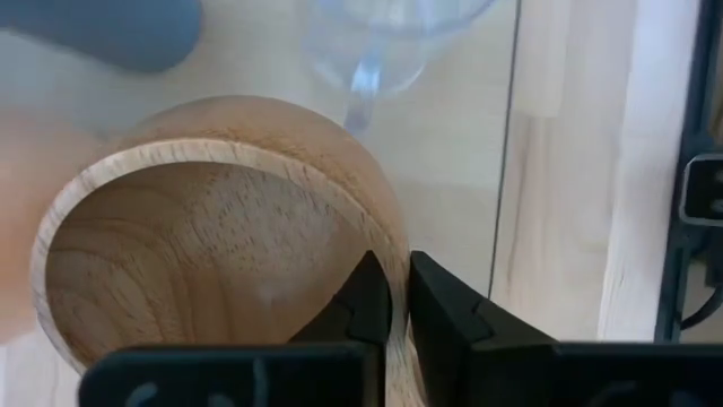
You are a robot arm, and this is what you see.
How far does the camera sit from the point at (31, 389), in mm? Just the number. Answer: 216
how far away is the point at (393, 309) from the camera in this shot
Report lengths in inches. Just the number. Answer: 3.7
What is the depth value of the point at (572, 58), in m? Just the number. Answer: 0.240
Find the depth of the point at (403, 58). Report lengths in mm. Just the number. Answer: 186
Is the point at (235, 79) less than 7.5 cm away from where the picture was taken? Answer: no
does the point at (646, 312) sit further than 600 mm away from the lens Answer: no
